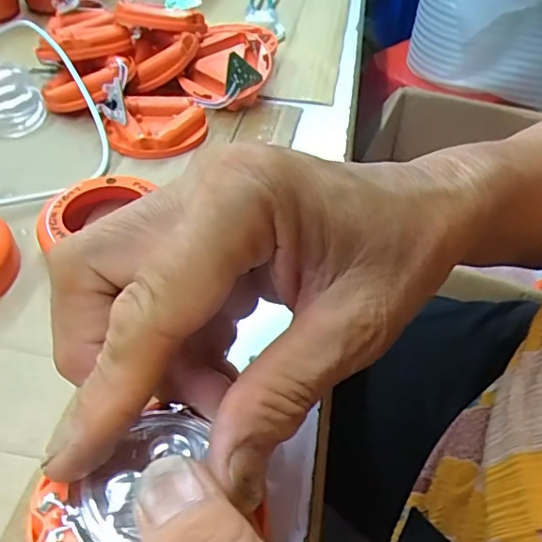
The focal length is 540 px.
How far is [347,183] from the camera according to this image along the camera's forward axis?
155 millimetres

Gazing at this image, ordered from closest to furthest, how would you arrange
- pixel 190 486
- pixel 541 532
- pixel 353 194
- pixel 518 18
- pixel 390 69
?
pixel 190 486 → pixel 353 194 → pixel 541 532 → pixel 518 18 → pixel 390 69

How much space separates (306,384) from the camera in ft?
0.485

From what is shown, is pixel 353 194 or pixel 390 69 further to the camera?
pixel 390 69

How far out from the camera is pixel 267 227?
0.144m

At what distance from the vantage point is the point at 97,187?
277 mm

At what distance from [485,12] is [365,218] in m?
0.909

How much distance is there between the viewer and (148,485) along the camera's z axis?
13.2cm

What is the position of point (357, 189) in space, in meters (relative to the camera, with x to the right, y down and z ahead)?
(0.025, -0.023, 0.155)

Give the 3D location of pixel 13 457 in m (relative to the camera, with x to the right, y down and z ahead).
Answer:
(-0.094, 0.068, 0.197)

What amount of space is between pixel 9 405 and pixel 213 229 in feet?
0.424

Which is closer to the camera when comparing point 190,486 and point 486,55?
point 190,486

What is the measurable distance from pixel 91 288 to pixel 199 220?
0.040 meters

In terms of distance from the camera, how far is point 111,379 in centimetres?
14.1

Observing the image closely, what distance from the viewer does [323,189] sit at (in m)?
0.150

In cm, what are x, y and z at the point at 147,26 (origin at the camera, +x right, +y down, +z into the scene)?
(-8.4, -16.6, 36.6)

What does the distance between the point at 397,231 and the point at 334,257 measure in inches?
0.82

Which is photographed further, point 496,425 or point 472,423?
point 472,423

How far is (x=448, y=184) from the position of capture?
181 mm

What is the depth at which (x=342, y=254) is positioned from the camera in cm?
15.3

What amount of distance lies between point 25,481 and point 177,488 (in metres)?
0.091

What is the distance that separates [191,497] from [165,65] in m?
0.309

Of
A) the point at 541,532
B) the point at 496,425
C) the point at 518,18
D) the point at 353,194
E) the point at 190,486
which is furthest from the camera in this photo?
the point at 518,18
